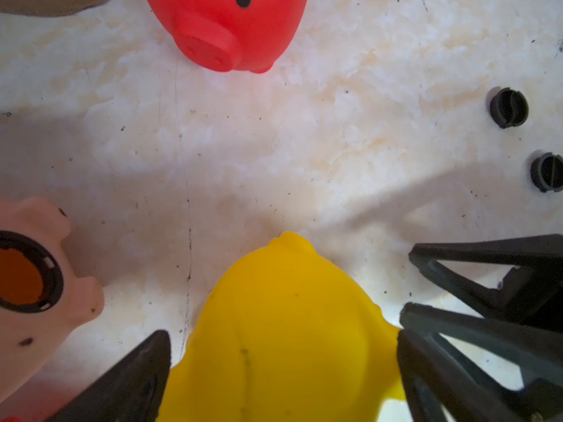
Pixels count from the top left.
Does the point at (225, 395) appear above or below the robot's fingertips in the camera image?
below
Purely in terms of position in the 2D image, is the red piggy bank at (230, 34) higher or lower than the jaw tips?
higher
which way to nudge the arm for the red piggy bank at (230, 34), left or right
left
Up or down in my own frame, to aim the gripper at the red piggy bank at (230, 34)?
up
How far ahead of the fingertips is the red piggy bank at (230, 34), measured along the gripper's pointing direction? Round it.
10 centimetres
